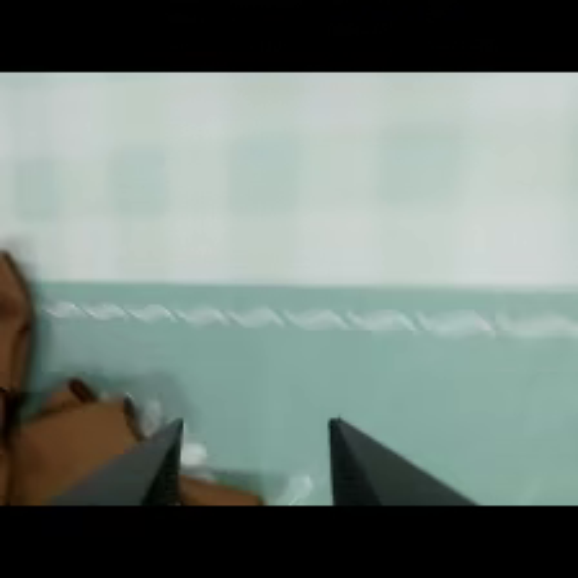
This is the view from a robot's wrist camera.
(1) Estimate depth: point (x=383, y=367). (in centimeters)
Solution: ~30.3cm
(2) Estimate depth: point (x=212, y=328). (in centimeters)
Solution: ~34.4cm
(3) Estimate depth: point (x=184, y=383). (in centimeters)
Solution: ~36.3cm
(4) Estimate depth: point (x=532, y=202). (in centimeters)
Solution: ~25.5cm
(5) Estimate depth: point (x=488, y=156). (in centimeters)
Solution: ~25.9cm
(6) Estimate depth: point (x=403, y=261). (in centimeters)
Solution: ~28.5cm
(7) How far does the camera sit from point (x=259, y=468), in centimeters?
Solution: ~35.4cm
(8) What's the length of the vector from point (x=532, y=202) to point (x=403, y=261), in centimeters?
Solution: ~6.1cm
